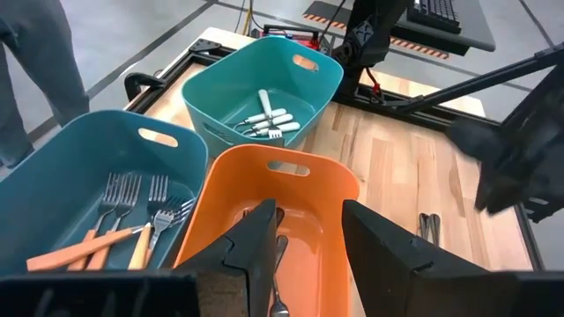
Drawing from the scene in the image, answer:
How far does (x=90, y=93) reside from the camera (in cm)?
179.8

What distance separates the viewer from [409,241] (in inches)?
2.79

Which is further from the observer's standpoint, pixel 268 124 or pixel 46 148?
pixel 268 124

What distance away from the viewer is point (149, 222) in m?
0.406

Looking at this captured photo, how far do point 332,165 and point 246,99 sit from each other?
0.297 metres

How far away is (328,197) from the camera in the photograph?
410 millimetres

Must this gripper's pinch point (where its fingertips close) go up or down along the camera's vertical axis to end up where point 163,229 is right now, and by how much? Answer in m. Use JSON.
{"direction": "down", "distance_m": 0.077}

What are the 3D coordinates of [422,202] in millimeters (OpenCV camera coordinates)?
(248, 74, 510)

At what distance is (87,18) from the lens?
2377 millimetres

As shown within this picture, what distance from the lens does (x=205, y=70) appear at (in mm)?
470

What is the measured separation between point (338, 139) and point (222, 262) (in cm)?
54.2

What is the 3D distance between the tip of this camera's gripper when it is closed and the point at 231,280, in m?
0.065

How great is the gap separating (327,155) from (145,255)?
347 mm

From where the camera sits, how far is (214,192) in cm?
35.8

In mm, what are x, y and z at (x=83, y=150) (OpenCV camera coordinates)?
(-274, -15, 385)

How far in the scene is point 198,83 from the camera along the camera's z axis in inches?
18.48

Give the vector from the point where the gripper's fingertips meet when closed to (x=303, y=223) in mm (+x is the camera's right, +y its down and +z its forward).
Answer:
(19, 77, 333)

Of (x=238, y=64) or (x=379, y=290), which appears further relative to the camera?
(x=238, y=64)

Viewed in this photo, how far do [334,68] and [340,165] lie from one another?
0.257 m

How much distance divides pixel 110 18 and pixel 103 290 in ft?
10.091

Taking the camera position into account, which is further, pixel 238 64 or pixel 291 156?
pixel 238 64

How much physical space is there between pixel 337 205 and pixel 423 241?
33.1cm

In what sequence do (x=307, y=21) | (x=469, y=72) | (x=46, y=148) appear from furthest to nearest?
1. (x=307, y=21)
2. (x=469, y=72)
3. (x=46, y=148)

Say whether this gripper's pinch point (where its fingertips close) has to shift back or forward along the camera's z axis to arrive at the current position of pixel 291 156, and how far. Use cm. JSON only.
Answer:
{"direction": "forward", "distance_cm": 27.3}

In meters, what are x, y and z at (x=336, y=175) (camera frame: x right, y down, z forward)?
(0.069, 0.019, 0.384)

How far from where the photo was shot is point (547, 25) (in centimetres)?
345.9

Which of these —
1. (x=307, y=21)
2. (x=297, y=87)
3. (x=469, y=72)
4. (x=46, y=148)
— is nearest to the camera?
(x=46, y=148)
